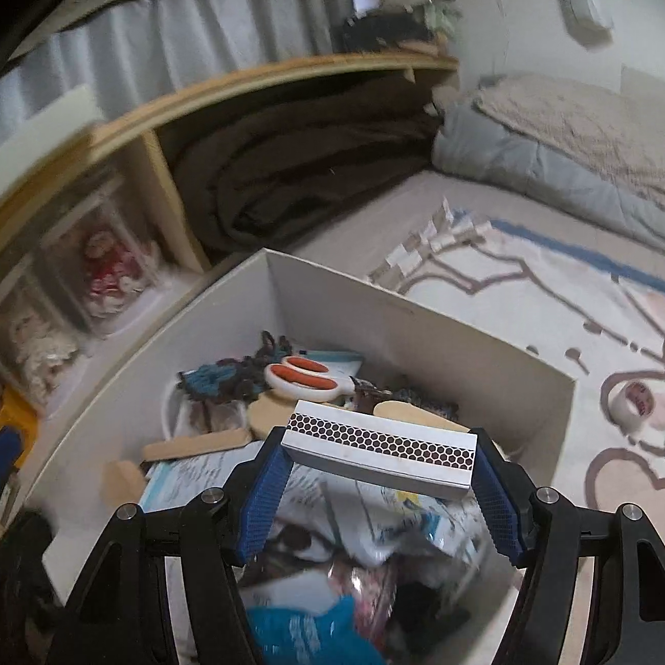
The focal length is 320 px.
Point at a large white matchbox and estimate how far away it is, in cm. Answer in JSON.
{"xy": [379, 447], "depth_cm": 9.8}
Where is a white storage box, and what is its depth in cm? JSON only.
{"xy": [428, 327], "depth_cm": 20.9}
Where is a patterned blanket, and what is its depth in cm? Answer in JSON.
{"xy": [556, 296], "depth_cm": 35.4}
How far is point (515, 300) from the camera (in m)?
0.361
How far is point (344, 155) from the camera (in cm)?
43.5
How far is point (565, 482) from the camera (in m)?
0.217
